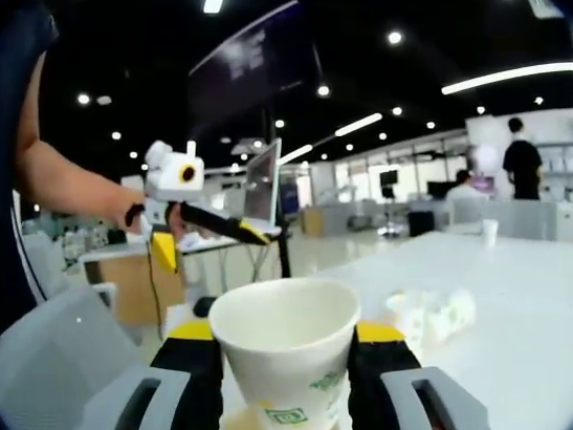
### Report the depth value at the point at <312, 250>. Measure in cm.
It's 459 cm away.

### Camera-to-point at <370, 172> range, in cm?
It's roughly 591 cm from the lens.

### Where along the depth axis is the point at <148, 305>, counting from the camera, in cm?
That's 156 cm.

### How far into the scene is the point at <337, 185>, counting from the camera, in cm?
It's about 613 cm away.

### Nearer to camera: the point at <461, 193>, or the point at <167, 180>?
Should be the point at <167, 180>.

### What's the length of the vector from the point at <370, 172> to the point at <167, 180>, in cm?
~630 cm

